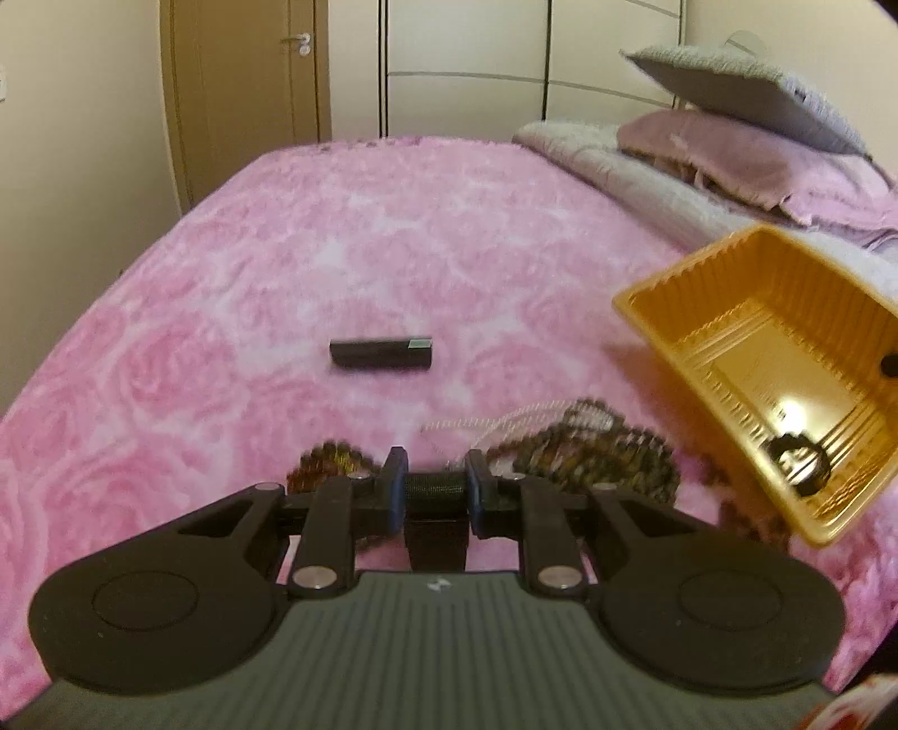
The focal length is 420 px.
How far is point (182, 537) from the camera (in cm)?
6.3
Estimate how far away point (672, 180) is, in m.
0.61
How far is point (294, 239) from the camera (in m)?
0.51
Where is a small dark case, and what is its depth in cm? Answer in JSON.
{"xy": [381, 354], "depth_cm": 30.0}
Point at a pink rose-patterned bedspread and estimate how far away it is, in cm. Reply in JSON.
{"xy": [365, 236], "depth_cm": 53.5}
